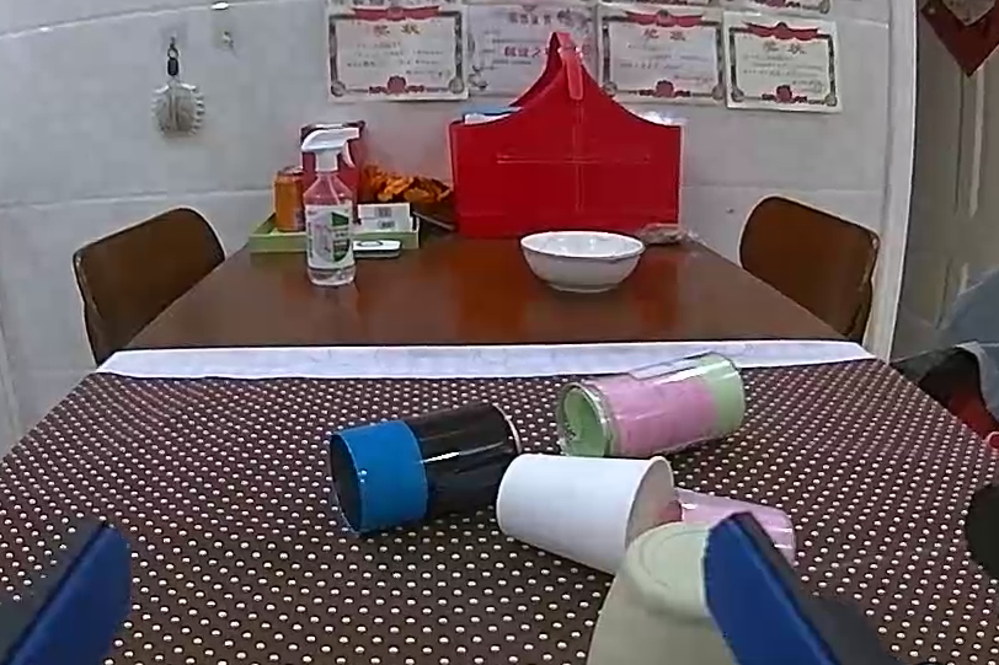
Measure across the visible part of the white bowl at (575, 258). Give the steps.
Real size: about 14.6 cm
Edges: (527, 262), (636, 262)
Size in pixels = 636 - 527 = 109 px
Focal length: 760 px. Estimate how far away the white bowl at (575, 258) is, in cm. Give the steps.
Depth = focal length * real size / size in pixels = 760 * 14.6 / 109 = 101.8 cm
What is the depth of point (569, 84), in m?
1.253
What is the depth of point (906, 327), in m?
2.339
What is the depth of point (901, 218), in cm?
150.7
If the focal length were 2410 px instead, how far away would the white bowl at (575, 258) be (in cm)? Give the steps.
Depth = focal length * real size / size in pixels = 2410 * 14.6 / 109 = 322.8 cm
